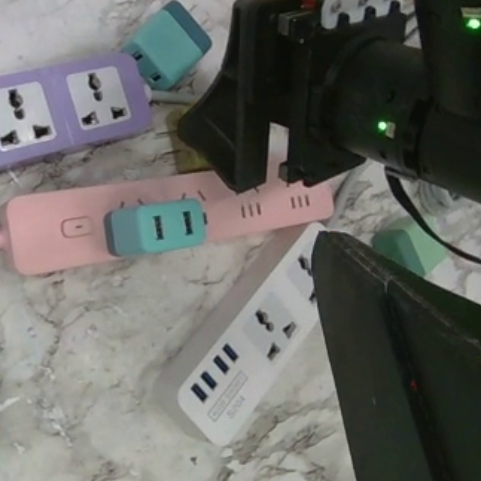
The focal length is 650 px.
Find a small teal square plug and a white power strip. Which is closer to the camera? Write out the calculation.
Small teal square plug: at (157, 228), depth ≈ 33.8 cm
White power strip: at (218, 377), depth ≈ 38.7 cm
Depths: 33.8 < 38.7
Closer: small teal square plug
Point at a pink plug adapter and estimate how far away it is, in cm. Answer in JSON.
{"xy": [55, 233], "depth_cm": 35.9}
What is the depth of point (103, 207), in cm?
37.4
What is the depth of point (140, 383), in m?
0.40
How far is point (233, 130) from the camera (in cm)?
35.6
